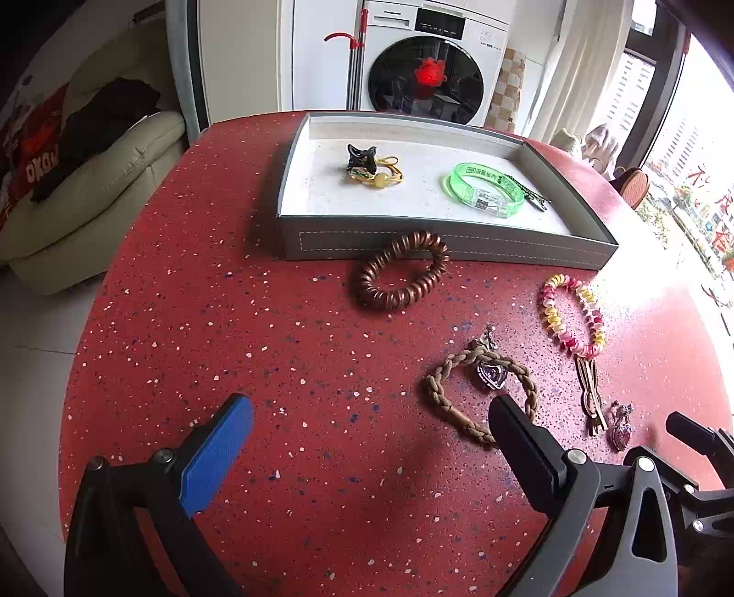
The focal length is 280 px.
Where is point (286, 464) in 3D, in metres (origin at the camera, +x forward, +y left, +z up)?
(0.113, 0.039, -0.069)

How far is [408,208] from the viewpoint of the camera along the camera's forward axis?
0.215m

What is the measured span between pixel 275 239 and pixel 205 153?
23.0 cm

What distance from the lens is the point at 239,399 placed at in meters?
0.102

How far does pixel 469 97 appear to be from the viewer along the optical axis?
910mm

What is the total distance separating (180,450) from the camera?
0.066 m

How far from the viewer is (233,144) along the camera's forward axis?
0.949ft

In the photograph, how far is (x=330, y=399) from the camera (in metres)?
0.133

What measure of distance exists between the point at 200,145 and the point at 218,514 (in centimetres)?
41.6

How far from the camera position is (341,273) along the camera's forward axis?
0.578 ft

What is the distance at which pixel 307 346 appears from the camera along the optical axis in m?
0.147

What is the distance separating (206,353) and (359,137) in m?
0.289

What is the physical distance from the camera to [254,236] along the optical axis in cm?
19.0

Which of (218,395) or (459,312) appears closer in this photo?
(218,395)

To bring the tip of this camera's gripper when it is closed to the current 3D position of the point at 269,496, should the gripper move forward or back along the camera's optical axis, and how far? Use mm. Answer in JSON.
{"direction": "back", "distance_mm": 27}

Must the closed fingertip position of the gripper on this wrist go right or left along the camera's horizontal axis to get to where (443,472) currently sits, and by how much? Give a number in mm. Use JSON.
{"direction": "right", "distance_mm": 35}

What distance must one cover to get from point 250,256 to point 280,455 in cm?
13.0

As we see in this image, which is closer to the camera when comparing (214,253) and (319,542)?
(319,542)

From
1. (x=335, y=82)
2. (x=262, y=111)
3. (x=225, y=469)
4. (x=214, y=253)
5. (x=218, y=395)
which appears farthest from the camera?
(x=335, y=82)

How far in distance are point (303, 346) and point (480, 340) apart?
3.92 inches

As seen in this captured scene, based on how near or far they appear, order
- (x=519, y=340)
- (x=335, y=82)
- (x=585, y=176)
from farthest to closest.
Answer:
(x=335, y=82) > (x=585, y=176) > (x=519, y=340)

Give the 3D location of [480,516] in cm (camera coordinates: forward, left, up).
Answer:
(10.4, -5.3, -9.8)

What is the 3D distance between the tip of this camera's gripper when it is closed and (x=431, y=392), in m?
0.031

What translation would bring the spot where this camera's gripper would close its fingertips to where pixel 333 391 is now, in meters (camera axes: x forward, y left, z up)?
(0.005, 0.018, -0.003)

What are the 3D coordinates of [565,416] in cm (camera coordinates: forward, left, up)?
(13.4, -11.9, -6.2)

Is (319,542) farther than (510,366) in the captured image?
No

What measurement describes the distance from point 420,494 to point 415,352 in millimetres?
75
